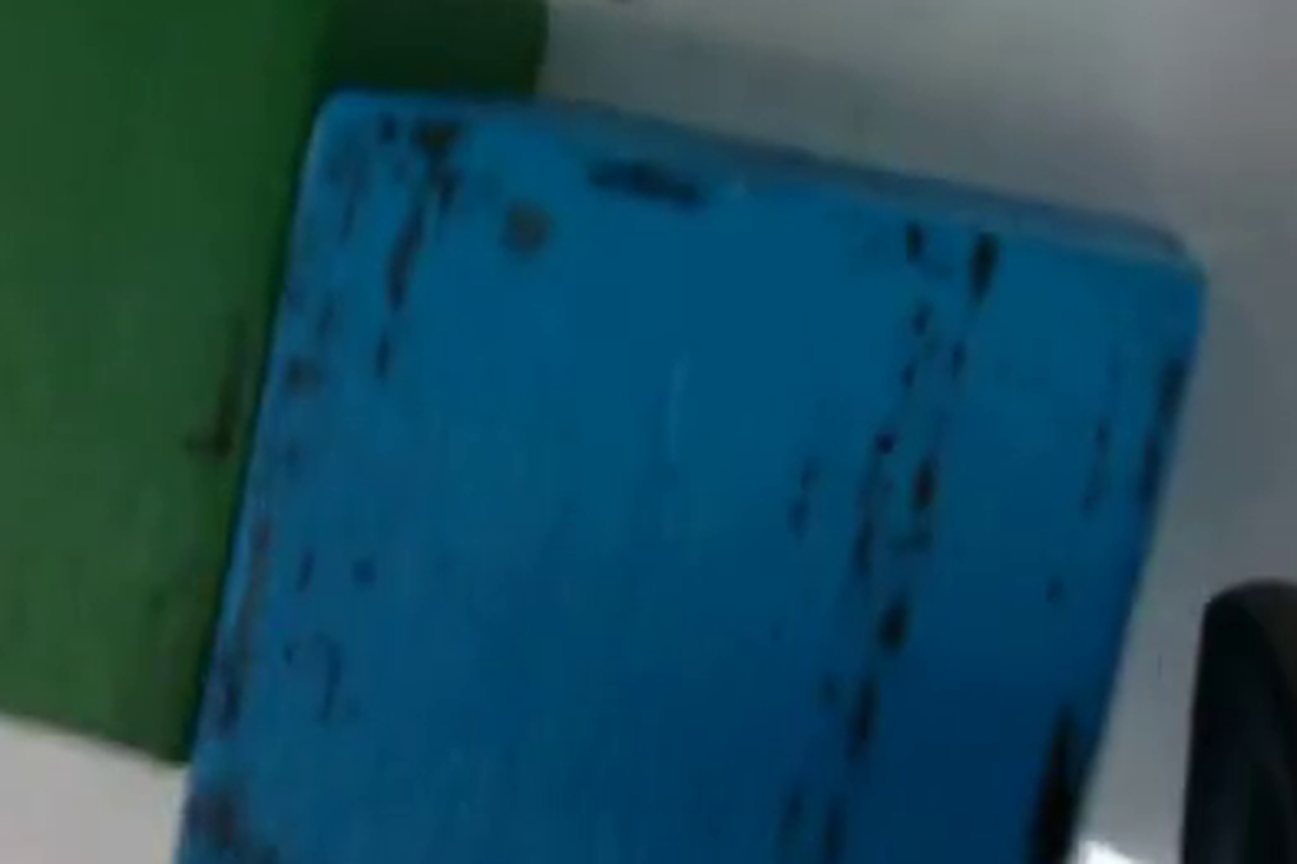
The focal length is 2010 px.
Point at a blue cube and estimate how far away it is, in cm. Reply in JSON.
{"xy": [703, 488], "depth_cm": 11.0}
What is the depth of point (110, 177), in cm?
11.9
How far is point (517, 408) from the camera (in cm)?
11.3
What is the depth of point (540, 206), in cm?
11.3
